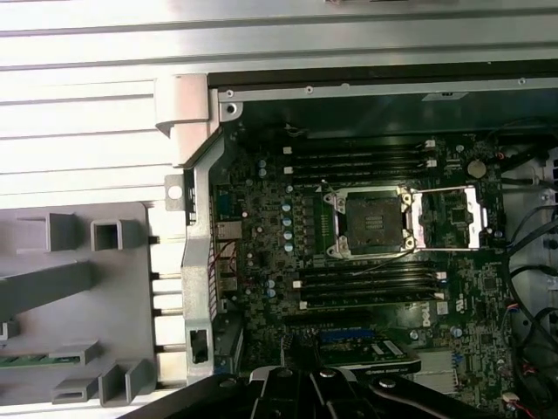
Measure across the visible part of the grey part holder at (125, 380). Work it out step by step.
Physical span ≈ 5.5 cm
Opposite edges: (99, 385), (152, 381)
Span in the image = √((152 − 99)² + (385 − 381)²) = 53 px
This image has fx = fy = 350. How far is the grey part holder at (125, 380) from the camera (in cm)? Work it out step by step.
Distance = focal length × physical span ÷ span in the image = 350 × 5.5 ÷ 53 = 36.3 cm
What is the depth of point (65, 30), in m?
0.39
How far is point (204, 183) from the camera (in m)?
0.23
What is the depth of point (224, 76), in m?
0.21
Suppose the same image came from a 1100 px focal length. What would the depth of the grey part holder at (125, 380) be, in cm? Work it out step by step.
Distance = focal length × physical span ÷ span in the image = 1100 × 5.5 ÷ 53 = 114.2 cm
